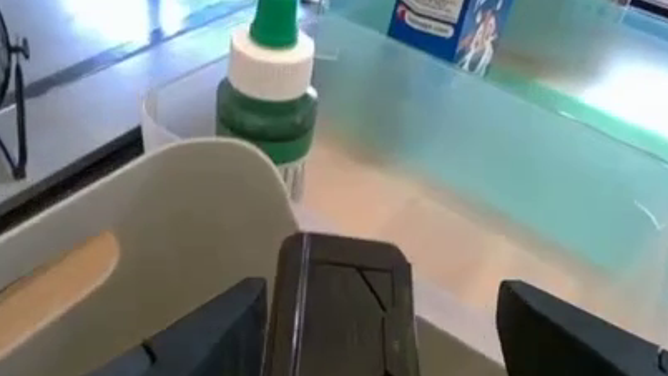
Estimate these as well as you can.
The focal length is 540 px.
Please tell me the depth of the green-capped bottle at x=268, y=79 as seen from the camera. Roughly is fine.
17 centimeters

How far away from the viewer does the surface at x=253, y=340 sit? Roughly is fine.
9 centimeters

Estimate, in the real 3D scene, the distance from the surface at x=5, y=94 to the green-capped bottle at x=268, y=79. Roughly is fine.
145 centimeters

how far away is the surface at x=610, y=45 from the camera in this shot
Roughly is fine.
37 centimeters

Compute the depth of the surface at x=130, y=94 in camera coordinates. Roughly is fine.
180 centimeters

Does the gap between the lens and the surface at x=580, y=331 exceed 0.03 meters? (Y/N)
Y

